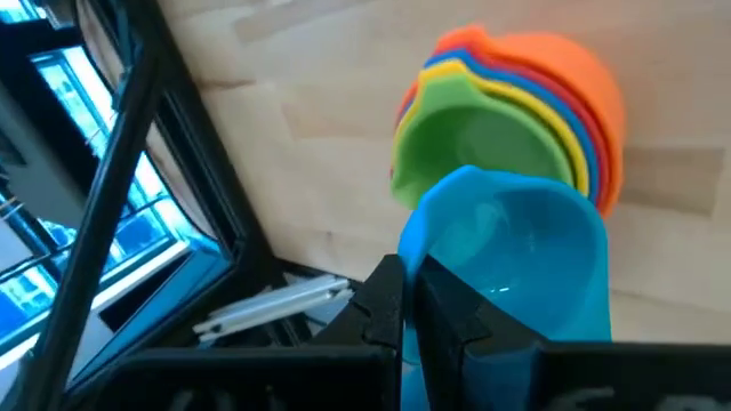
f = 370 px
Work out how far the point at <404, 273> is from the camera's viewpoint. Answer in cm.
Somewhere near 9.2 centimeters.
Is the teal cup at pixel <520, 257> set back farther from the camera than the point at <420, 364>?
yes
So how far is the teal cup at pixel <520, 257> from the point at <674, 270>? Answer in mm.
Estimated: 106 millimeters.
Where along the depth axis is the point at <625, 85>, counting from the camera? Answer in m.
Close to 0.147 meters.
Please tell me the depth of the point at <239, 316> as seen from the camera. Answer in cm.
Looks like 35.5 centimeters.
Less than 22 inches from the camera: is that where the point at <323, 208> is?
yes
